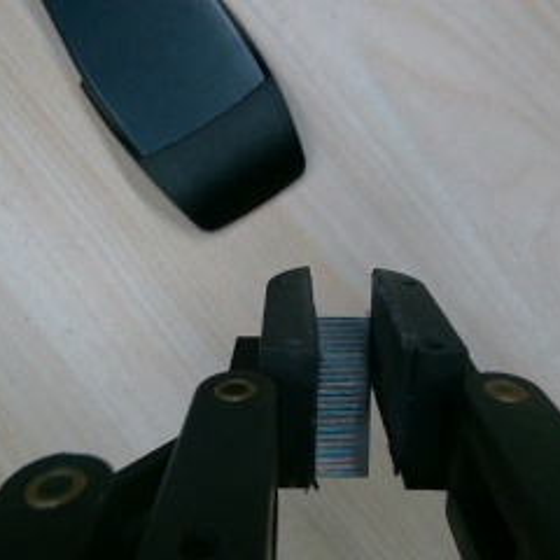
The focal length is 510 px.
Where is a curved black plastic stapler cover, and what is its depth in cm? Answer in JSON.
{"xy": [180, 87], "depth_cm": 14.6}
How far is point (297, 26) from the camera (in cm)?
16.3
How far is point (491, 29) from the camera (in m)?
0.163
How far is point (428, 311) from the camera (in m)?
0.085
